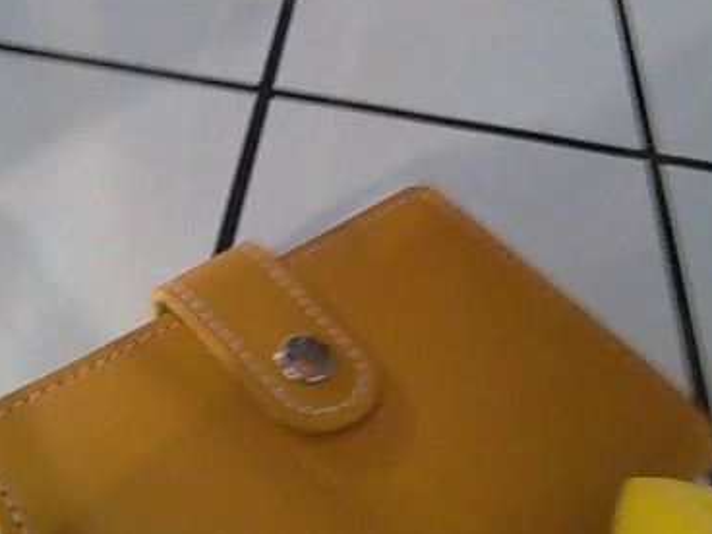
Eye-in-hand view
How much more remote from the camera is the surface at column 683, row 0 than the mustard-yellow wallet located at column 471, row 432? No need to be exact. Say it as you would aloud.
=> twelve centimetres
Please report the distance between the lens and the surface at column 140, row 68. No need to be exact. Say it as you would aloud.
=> nineteen centimetres
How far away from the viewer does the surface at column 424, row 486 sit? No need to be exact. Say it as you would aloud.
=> twelve centimetres
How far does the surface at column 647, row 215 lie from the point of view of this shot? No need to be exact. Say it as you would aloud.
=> nineteen centimetres
